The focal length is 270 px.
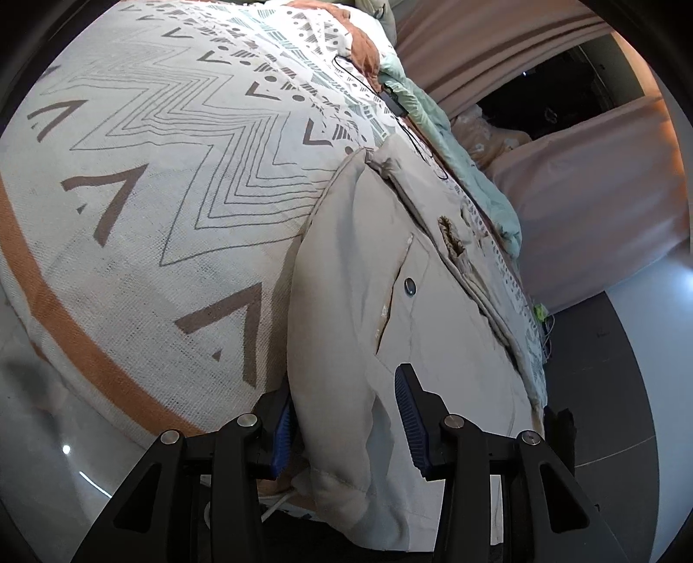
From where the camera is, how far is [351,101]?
378 millimetres

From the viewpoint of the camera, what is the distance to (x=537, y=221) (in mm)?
1366

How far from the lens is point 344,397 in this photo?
9.6cm

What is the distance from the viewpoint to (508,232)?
41.81 inches

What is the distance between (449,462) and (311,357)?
60mm

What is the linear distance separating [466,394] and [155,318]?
0.234m

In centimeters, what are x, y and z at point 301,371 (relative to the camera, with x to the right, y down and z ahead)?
(-1.7, 2.6, 9.3)

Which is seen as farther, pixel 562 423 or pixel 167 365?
pixel 562 423

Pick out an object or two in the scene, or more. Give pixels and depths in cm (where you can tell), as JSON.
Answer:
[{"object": "patterned bedspread", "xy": [164, 143], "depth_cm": 9.4}, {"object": "beige trousers", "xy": [403, 303], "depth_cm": 19.2}, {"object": "black cable", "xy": [389, 101]}]

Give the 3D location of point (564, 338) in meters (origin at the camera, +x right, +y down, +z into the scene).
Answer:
(1.739, 0.308, 1.610)

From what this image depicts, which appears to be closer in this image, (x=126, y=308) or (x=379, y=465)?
(x=126, y=308)

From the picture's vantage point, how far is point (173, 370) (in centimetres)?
7.4

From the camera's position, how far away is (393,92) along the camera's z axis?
30.88 inches

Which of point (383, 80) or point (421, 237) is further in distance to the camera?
point (383, 80)

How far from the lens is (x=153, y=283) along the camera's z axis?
0.076 metres

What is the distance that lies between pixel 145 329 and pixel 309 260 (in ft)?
0.246

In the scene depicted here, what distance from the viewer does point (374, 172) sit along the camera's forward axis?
271 mm

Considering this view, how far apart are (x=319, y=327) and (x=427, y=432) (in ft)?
0.185
